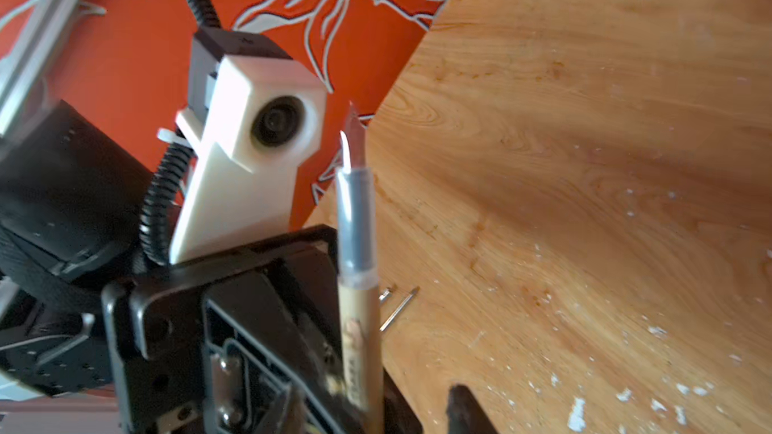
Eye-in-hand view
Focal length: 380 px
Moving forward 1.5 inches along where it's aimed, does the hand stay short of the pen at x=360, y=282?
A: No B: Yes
A
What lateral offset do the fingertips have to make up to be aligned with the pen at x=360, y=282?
left: 0.1 inches
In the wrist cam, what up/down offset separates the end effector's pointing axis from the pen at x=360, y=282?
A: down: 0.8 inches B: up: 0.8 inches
B
